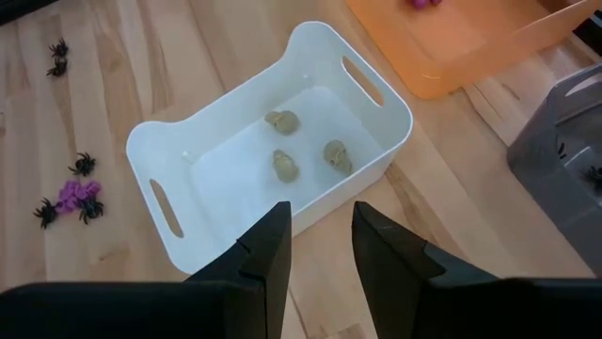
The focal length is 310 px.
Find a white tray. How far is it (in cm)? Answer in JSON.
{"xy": [203, 154], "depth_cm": 31.5}
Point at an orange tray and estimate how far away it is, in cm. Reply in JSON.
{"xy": [450, 42], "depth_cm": 32.2}
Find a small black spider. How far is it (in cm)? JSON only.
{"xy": [85, 164], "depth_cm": 33.8}
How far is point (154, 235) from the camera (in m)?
0.30
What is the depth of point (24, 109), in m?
0.39
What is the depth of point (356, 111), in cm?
29.3
